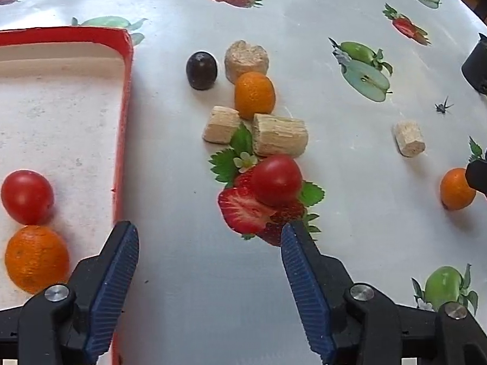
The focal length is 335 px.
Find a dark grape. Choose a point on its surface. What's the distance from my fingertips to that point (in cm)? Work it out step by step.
Where the fingertips would meet: at (208, 229), depth ≈ 13.1 cm
Dark grape: at (201, 70), depth ≈ 25.0 cm
Forward = object depth − fingertip depth = 25.0 − 13.1 = 11.9 cm
Right of the fingertips ≈ -0.5 cm
Down from the fingertips ≈ -8.9 cm
Straight-line distance = √(forward² + right² + down²) = √(11.9² + (-0.5)² + (-8.9)²) = 14.9 cm
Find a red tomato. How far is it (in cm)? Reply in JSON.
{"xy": [26, 197], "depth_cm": 16.3}
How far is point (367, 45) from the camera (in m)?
0.348
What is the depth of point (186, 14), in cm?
32.4
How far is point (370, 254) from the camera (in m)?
0.201
